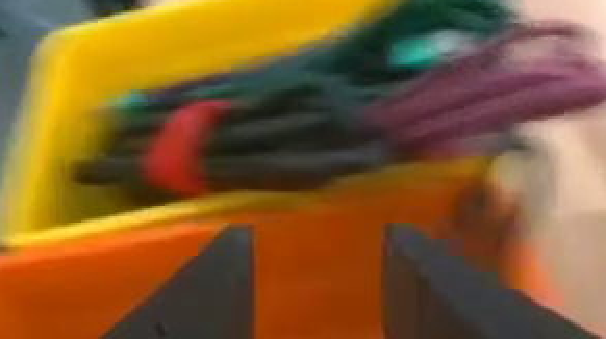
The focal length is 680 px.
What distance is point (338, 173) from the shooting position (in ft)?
0.546

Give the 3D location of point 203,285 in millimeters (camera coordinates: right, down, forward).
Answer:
(-12, 14, 79)

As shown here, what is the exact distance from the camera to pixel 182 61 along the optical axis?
272mm

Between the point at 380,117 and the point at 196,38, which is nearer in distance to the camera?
the point at 380,117

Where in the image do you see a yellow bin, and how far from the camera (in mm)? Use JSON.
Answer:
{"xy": [221, 38], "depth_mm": 269}

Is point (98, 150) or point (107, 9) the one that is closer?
point (98, 150)

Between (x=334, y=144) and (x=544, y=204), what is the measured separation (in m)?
0.124

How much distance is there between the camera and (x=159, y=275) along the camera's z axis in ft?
0.635

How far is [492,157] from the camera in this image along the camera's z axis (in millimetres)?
166

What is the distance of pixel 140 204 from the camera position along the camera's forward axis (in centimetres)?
21.4

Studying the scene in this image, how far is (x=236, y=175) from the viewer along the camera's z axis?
181mm

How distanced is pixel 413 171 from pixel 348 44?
0.043 m

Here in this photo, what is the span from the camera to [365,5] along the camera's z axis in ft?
0.875

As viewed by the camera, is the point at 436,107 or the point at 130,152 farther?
the point at 130,152

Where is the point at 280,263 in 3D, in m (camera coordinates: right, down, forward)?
(-0.007, 0.026, 0.192)

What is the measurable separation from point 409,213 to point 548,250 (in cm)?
8.9

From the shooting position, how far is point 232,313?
0.074 metres

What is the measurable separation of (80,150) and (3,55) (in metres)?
1.982
